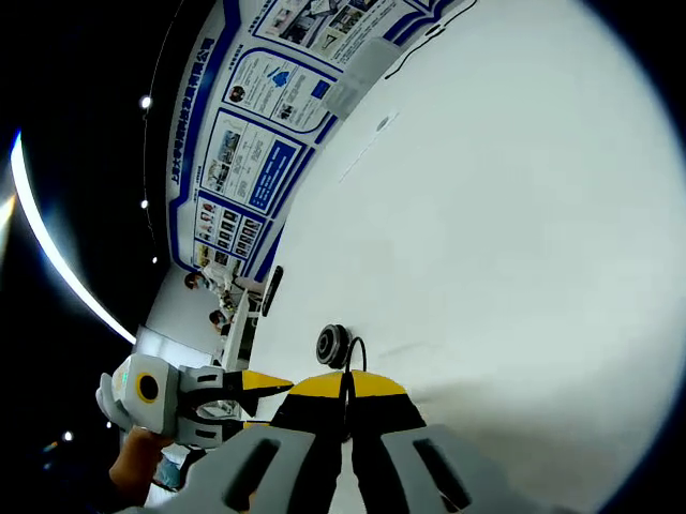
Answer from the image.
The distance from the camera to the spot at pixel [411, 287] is 17 cm.
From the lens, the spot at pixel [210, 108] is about 156 cm away.
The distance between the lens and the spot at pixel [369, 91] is 77 cm.
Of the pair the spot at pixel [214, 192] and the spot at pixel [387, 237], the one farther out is the spot at pixel [214, 192].
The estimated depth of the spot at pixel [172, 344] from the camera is 303 cm.
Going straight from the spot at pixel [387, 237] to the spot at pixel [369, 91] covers 90 cm.
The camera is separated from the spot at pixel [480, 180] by 14 cm.
